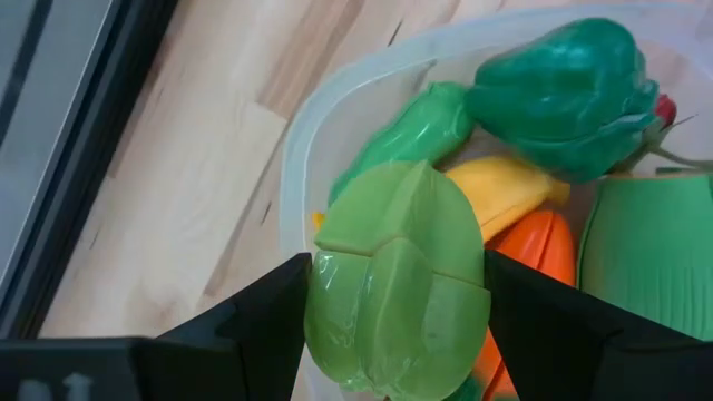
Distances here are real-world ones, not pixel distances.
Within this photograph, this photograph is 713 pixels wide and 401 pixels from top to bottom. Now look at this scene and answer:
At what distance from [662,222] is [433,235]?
7.6 centimetres

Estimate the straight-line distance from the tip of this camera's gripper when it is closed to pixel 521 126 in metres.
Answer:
0.063

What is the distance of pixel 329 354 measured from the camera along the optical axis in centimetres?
9.1

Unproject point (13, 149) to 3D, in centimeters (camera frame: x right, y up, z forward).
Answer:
(-22.7, 3.6, 23.4)

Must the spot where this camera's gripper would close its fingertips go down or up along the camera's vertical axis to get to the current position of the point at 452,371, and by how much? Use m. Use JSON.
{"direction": "down", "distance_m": 0.023}

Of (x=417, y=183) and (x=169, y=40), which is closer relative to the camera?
(x=417, y=183)

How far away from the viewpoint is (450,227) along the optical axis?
10.4 cm

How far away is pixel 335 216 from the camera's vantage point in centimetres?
10.9

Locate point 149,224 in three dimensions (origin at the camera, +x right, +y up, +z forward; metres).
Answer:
(-0.128, -0.012, 0.219)

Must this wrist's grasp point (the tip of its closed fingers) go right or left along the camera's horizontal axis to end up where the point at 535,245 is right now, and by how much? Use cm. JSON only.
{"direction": "right", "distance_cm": 5.4}

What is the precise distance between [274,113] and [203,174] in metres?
0.056

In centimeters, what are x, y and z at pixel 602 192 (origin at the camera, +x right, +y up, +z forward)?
(8.7, 0.4, 12.8)

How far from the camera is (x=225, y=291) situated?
0.208 m

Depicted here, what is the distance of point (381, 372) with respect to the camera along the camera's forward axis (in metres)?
0.085

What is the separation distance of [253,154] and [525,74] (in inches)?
5.61

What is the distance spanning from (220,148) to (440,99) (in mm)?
128

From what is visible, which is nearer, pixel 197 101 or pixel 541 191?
pixel 541 191

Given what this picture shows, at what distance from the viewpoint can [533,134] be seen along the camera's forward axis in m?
0.117

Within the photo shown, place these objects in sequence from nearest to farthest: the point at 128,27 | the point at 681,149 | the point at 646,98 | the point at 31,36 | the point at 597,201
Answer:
the point at 646,98
the point at 597,201
the point at 681,149
the point at 128,27
the point at 31,36

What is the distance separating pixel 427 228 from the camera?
0.332 feet

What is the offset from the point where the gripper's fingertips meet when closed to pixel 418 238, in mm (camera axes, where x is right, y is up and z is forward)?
(6, 10, -11)

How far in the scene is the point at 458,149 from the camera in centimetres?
14.7

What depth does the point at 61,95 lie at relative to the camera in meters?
0.217

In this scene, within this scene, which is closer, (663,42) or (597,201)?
(597,201)

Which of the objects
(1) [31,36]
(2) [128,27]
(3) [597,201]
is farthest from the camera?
(1) [31,36]

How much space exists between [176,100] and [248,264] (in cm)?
10.5

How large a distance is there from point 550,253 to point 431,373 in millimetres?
70
